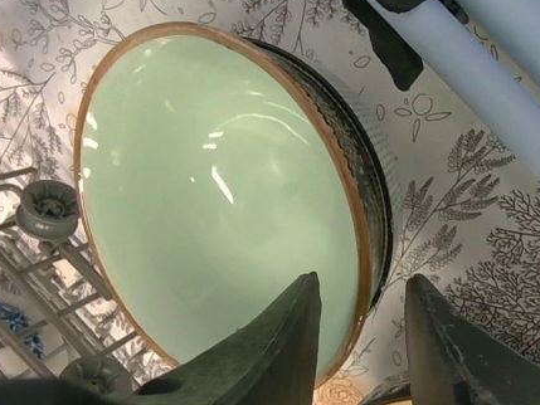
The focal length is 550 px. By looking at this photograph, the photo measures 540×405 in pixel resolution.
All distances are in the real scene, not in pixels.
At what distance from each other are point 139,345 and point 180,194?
17.7cm

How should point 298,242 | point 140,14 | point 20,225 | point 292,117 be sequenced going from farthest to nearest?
point 20,225, point 140,14, point 298,242, point 292,117

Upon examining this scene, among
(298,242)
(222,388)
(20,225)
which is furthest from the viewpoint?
(20,225)

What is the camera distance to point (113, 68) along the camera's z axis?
17.7cm

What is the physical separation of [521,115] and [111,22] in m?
0.214

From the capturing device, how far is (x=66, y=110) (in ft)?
1.047

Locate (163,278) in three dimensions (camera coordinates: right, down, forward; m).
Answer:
(-0.038, 0.028, 0.209)

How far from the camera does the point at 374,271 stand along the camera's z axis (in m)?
0.157

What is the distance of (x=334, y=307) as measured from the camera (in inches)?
6.61

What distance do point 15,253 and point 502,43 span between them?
34.5 cm

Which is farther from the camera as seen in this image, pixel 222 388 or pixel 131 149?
pixel 131 149

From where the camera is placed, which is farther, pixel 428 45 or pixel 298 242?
pixel 298 242

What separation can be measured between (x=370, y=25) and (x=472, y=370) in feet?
0.352

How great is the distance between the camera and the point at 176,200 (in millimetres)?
205

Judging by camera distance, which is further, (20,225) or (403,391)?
(20,225)

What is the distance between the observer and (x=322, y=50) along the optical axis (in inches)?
8.63

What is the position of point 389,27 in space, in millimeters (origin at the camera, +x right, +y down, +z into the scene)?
(34, -50, 152)

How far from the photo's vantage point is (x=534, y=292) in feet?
0.644

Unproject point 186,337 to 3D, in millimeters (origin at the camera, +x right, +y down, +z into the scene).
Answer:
(-29, 49, 205)

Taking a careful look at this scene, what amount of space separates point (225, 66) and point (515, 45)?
0.083 meters

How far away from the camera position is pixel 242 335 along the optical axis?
0.101 m

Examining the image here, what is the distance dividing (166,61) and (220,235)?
0.065m

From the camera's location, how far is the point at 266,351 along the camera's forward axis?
0.091 m
